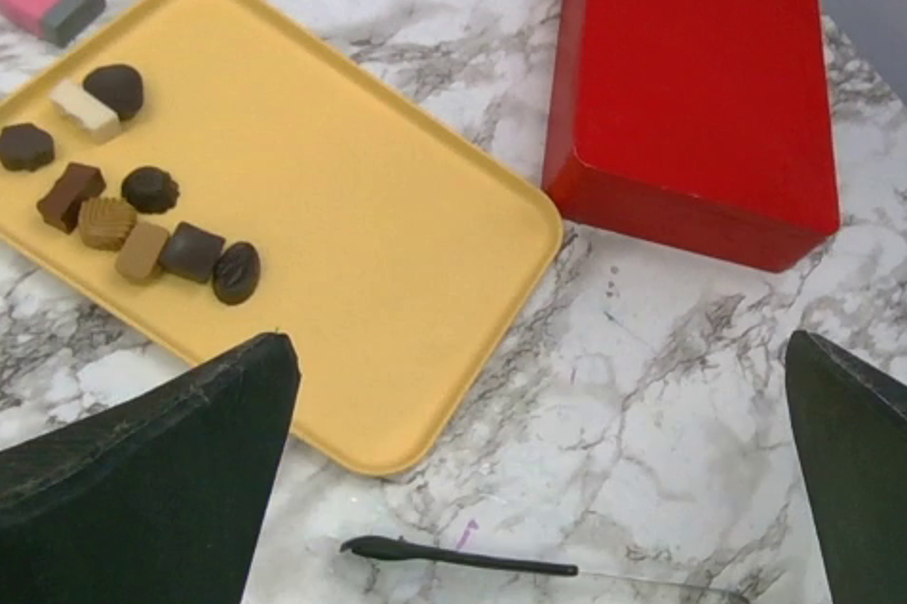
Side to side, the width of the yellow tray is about 31 centimeters.
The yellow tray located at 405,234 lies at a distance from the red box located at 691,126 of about 20 centimeters.
